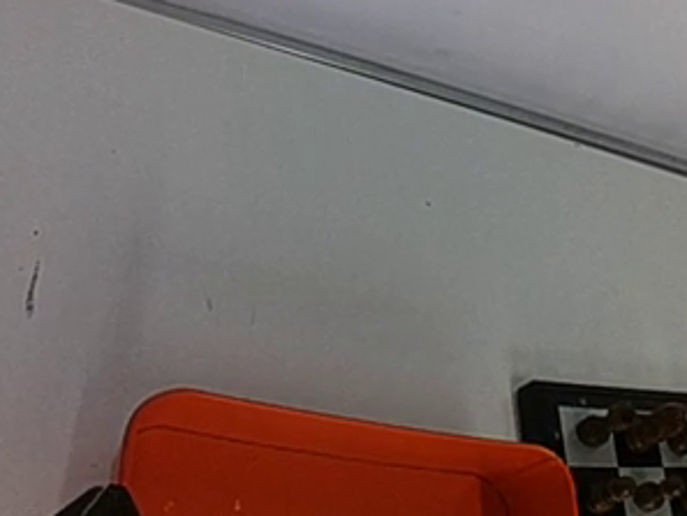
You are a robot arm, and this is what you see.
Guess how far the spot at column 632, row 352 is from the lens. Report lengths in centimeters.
44.9 cm
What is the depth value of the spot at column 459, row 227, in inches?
17.5 in
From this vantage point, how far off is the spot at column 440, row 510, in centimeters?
35.4 cm
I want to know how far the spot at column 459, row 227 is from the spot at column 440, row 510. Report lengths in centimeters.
16.5 cm
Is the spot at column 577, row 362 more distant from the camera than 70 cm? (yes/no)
no
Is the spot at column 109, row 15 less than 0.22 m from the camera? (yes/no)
no
